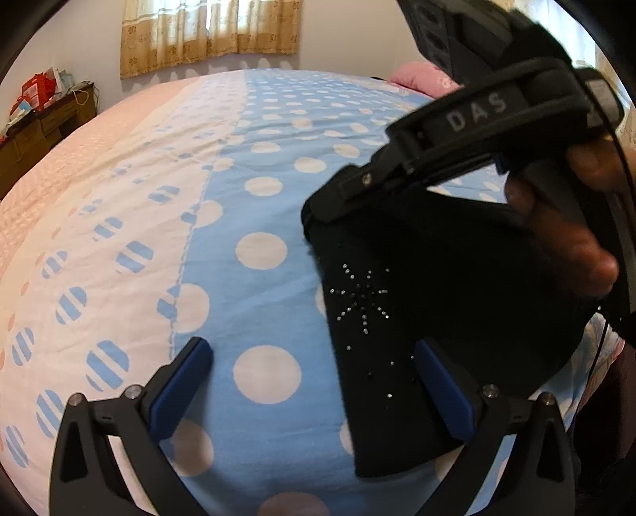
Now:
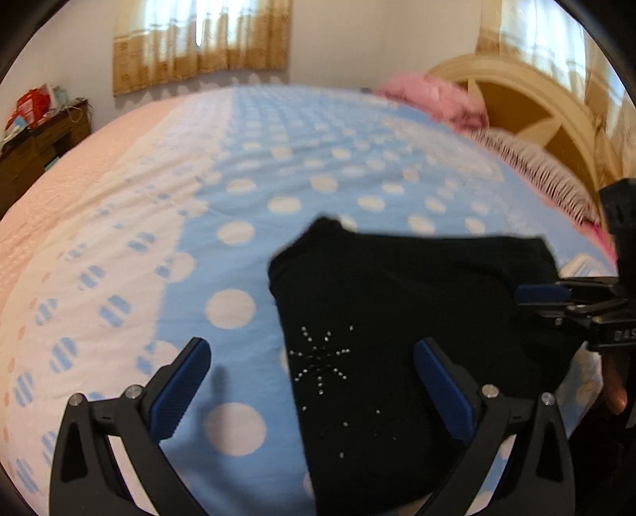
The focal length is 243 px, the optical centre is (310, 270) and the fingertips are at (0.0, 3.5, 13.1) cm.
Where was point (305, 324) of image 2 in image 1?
[345, 262]
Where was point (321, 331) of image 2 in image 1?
[362, 270]
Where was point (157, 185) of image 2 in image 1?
[177, 146]
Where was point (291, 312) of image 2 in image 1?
[329, 252]
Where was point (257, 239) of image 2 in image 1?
[285, 192]
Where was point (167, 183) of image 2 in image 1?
[188, 145]
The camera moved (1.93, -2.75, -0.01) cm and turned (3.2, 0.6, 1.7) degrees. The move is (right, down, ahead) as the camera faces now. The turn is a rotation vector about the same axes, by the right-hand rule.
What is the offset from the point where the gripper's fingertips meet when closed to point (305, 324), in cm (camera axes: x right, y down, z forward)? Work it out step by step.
In image 1: (345, 262)
Lens distortion: small
Corrected for the turn = (345, 262) rotated by (-3.2, -0.6, -1.7) degrees = (342, 275)
Shift in y = 275 - 324 = -49 px
Pixels from centre = 275 - 270 = 5 px
Depth = (focal length · move down - pixels from centre · move ahead) / shift = (243 · (-2.75) - 5 · (-0.01)) / (-49) = (-668.25 - (-0.05)) / (-49) = -668.2 / (-49) = 13.6 cm
Right of the camera = (x - centre x) · depth / focal length = (305 - 310) · 13.6 / 243 = -0.3 cm
Down from the camera = (y - centre y) · depth / focal length = (324 - 270) · 13.6 / 243 = 3.0 cm
Offset = (right, down, depth) - fingertips = (-0.3, 3.0, 13.6) - (0.0, 3.5, 13.1) = (-0.3, -0.5, 0.5) cm
Between the fingers? maybe
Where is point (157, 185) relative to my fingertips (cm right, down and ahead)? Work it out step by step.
In image 1: (177, 146)
Lens distortion: too large to triangulate
Depth by eye ≈ 24.3 cm
Right of the camera ≈ -18.8 cm
Down from the camera ≈ -10.6 cm
Offset = (right, down, depth) - fingertips = (-18.8, -10.6, 24.3) - (0.0, 3.5, 13.1) = (-18.8, -14.1, 11.2) cm
Between the fingers? no
